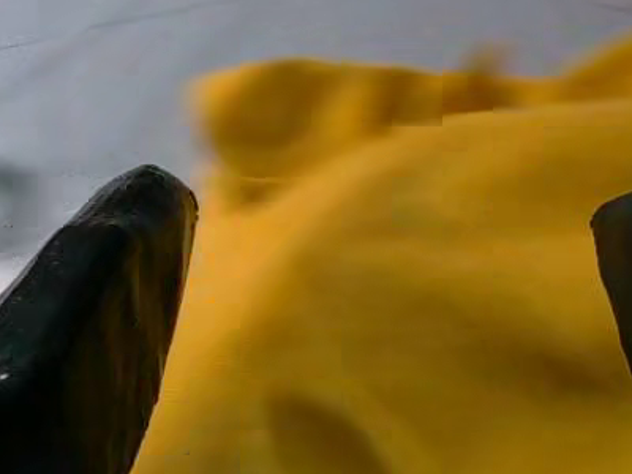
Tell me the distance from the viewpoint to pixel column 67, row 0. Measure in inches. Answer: 11.8
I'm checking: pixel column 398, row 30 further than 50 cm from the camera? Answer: no
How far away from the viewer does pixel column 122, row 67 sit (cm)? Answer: 26.8
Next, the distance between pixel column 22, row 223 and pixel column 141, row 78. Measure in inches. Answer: 3.3
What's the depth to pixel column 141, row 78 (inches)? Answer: 10.4
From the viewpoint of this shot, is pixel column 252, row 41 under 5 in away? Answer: no
